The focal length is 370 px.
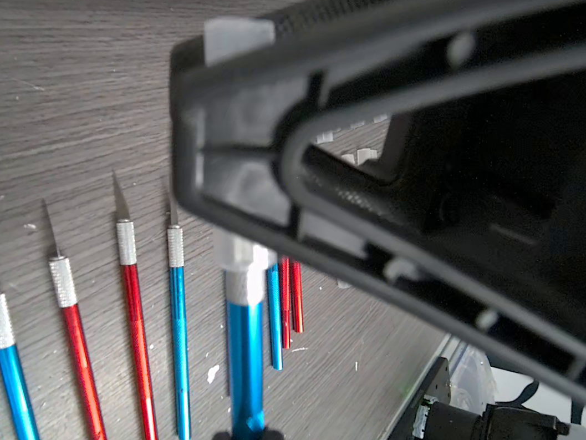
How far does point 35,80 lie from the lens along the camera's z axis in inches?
5.70

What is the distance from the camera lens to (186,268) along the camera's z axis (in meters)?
0.205

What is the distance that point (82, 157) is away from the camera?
15.9 cm

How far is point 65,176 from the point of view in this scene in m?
0.153

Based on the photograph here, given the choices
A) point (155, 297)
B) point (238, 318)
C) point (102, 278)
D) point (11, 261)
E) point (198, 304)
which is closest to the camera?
point (238, 318)

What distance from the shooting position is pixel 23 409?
13.2cm

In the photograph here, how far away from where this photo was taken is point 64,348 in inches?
5.94

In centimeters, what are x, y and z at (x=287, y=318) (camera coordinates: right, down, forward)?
(-0.5, 6.8, 27.1)

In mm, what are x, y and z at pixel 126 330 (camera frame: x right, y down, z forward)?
(-84, 52, 175)

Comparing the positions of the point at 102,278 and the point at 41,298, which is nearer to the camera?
the point at 41,298

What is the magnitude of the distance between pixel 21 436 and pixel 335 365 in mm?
250

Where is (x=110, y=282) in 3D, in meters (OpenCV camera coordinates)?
(-0.089, 0.028, 0.168)

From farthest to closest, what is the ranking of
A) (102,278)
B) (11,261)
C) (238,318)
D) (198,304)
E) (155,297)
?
(198,304)
(155,297)
(102,278)
(11,261)
(238,318)

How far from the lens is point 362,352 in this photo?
1.221 ft

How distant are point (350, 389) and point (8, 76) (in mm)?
340

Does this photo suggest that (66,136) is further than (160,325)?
No

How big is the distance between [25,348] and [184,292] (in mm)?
79

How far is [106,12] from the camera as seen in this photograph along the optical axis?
0.556 feet

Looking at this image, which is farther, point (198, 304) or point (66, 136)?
point (198, 304)

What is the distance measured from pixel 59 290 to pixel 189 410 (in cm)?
9.8

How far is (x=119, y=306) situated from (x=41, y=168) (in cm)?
6.9

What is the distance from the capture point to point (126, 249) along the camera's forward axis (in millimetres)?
170

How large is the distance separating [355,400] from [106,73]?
331 mm
